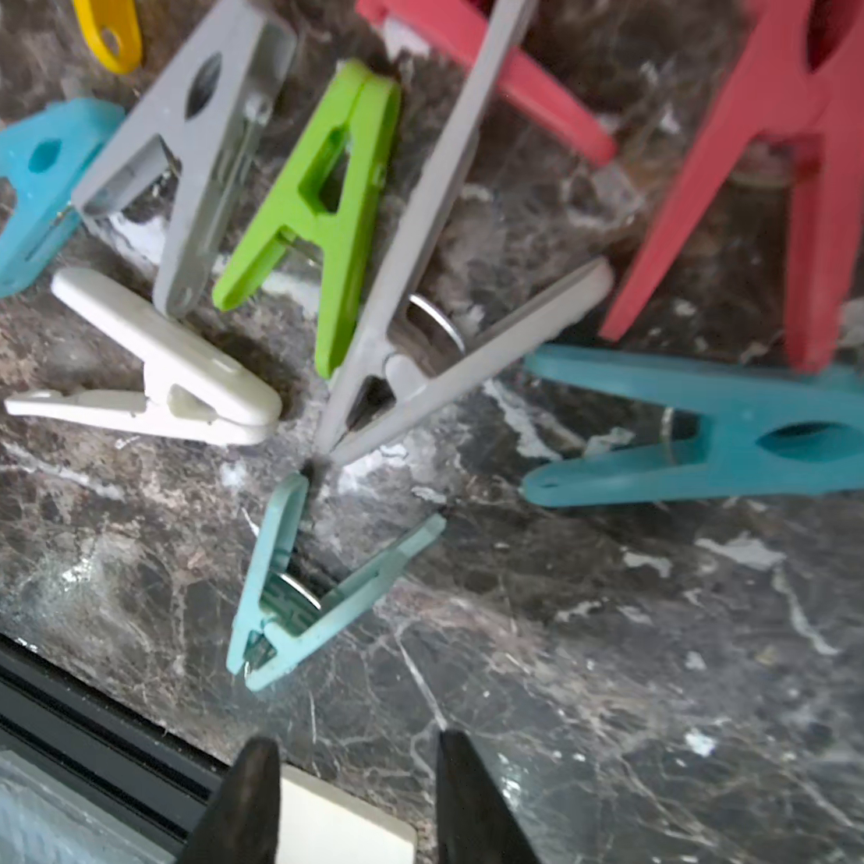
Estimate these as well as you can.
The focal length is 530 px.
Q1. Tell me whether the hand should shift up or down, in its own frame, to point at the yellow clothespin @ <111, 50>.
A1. Up.

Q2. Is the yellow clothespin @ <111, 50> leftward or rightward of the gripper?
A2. Left.

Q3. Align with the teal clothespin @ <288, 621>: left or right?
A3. Left.

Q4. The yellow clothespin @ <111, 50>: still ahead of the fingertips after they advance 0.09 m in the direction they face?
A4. No.

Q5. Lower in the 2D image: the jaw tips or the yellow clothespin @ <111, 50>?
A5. The jaw tips.

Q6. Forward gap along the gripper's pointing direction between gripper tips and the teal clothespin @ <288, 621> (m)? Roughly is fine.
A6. Approx. 0.04 m.

